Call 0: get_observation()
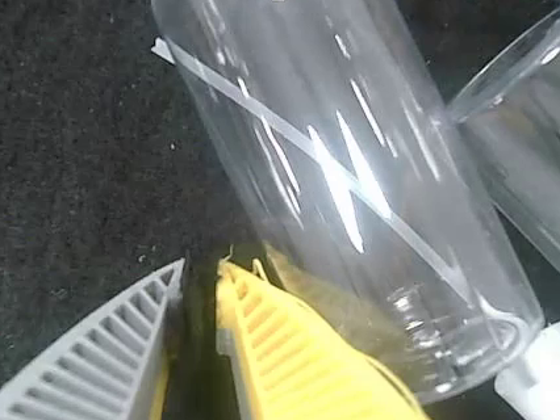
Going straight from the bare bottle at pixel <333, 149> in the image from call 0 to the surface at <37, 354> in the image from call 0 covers 8.0 cm.
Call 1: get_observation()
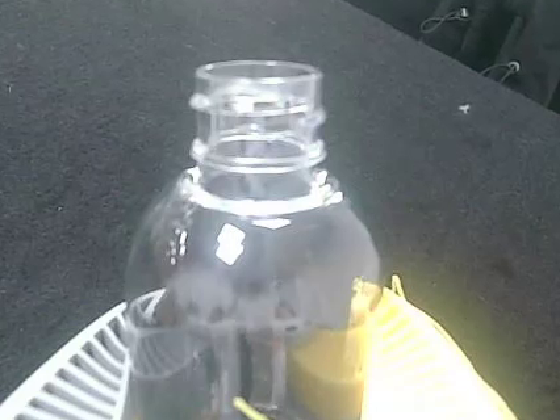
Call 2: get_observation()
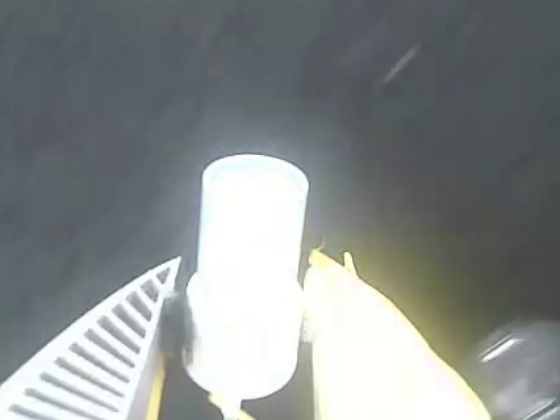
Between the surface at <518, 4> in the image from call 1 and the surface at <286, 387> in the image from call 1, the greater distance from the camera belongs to the surface at <518, 4> in the image from call 1.
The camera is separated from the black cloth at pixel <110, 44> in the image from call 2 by 28.8 cm.
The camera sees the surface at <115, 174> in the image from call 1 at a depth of 28.4 cm.
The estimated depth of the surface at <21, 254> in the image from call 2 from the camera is 26.8 cm.
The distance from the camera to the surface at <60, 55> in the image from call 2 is 28.6 cm.
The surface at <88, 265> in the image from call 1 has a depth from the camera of 24.4 cm.
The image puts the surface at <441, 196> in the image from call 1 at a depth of 33.5 cm.
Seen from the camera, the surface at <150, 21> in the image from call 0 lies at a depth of 13.8 cm.
